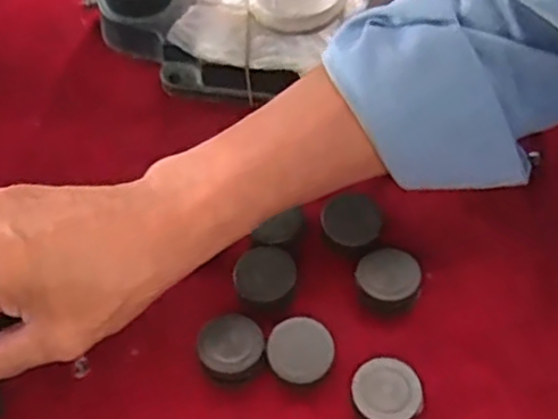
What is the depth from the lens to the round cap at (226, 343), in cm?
37.4
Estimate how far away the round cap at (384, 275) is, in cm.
39.0
